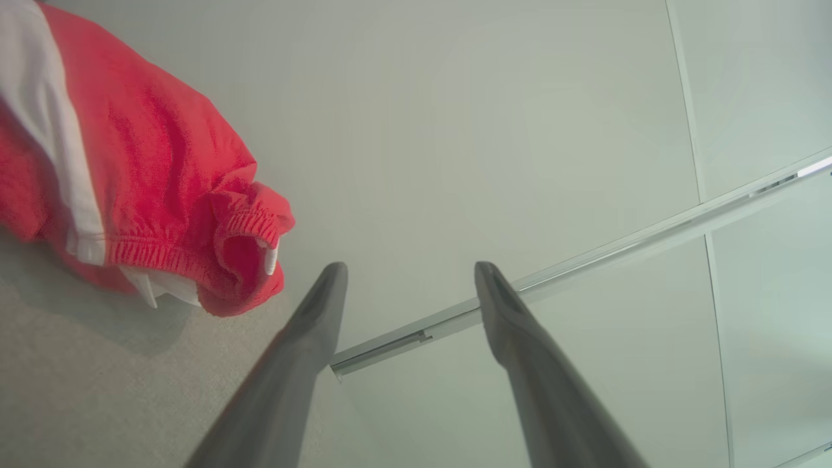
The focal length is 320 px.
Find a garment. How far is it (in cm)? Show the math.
Pixel: (150, 162)
Edge pixels: (68, 264), (180, 81)
Apparent size = sqrt((180 - 68)^2 + (264 - 81)^2) = 215 px
Actual size ≈ 13.0 cm
Depth = focal length * actual size / apparent size = 320 * 13.0 / 215 = 19.3 cm
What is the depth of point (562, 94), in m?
0.643
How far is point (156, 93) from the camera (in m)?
0.189
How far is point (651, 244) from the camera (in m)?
0.735
